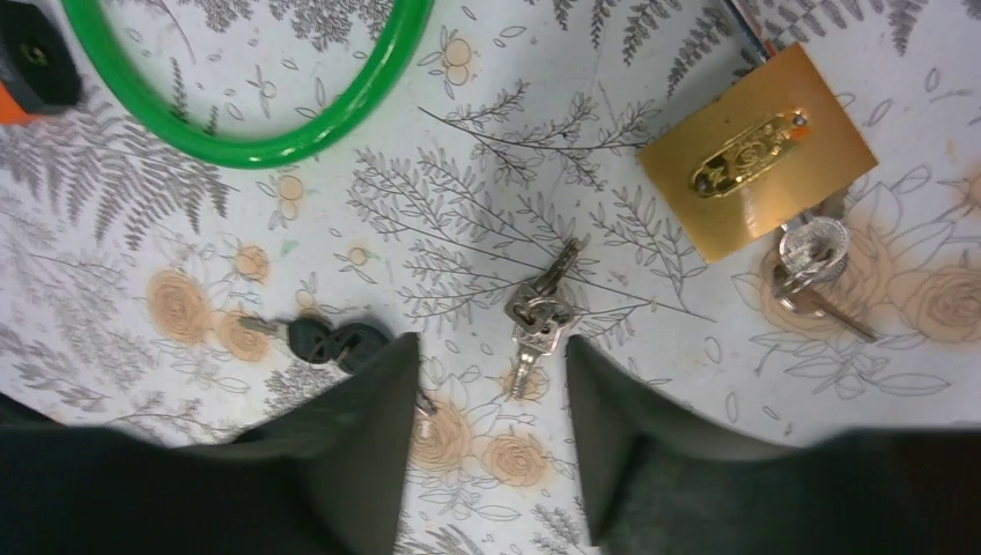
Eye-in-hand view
**For an observer opposite the camera and looking at it, does the silver key seen at column 536, row 343 appear to the right of the brass padlock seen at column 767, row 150?**
Yes

**To close the gap between the brass padlock and the silver key seen at column 536, row 343 by moving only the silver key seen at column 536, row 343, which way should the arm slide it in the image, right or left?**
Right

**Using screen coordinates where y increases downward, is the dy needed to move a cursor from the silver key seen at column 536, row 343 to the brass padlock negative or positive?**
Negative

